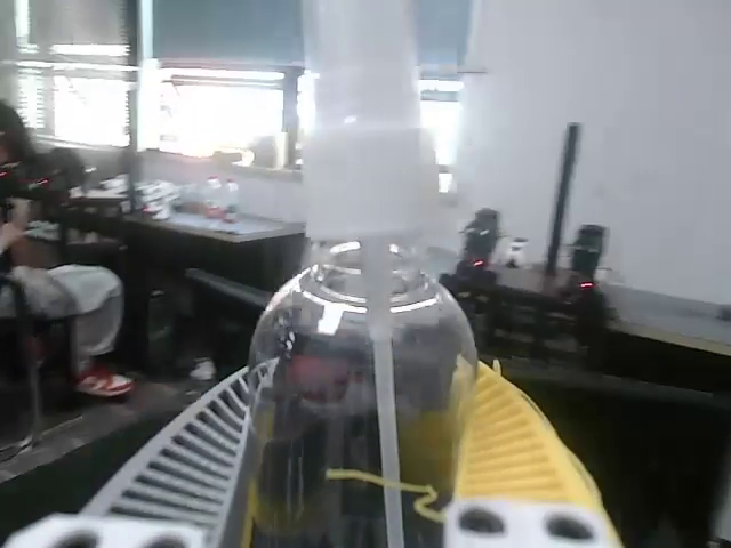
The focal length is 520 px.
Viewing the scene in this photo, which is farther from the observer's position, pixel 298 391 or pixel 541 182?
pixel 541 182

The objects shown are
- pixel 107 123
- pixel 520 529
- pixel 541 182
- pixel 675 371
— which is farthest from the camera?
pixel 107 123

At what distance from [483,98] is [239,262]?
1.159 metres

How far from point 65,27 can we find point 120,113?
51.7cm

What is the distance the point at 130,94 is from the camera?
2.629m

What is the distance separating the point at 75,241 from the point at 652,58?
2.195 metres

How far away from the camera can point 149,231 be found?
6.915 feet

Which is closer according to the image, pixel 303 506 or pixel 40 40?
pixel 303 506

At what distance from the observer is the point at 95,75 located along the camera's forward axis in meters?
2.666

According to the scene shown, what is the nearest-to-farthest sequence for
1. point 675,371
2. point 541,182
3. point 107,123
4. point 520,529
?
1. point 520,529
2. point 675,371
3. point 541,182
4. point 107,123

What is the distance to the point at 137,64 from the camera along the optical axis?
261.9cm

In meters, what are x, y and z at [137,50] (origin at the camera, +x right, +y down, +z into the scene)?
(-1.074, -1.086, 2.607)

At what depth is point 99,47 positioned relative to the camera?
2641mm

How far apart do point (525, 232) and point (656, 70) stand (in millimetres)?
684

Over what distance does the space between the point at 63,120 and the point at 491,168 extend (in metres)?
2.192

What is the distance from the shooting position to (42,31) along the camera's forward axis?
2648 mm

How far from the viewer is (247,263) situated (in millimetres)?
2109

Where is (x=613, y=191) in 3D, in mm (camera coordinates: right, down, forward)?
(930, -273, 1855)

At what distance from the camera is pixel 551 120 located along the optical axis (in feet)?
6.291

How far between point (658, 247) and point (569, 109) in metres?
0.579

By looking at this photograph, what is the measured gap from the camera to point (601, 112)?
6.053 ft

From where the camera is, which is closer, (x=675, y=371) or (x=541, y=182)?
(x=675, y=371)

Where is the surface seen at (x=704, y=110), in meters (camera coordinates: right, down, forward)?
(1.155, -0.518, 1.704)
